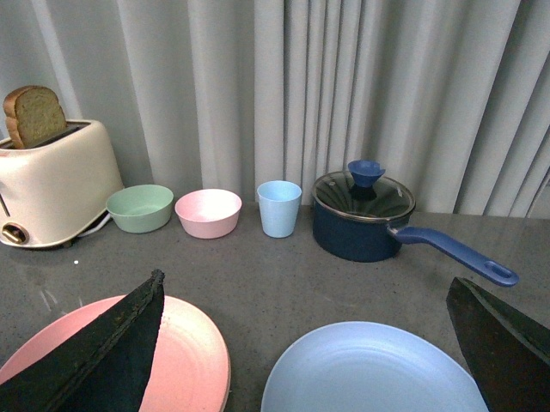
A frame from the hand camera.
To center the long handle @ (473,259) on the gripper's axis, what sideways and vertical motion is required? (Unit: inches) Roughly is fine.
9 inches to the right, then 8 inches down
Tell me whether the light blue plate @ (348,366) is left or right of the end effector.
right
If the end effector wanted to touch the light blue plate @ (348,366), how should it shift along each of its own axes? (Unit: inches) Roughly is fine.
3 inches to the right, then 11 inches down, then 6 inches forward
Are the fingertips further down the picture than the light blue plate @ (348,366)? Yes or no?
no
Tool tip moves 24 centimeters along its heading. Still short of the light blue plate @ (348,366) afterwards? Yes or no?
no
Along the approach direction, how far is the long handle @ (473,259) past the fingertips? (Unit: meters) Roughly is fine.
around 0.26 meters
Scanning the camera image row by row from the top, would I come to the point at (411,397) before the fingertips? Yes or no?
no
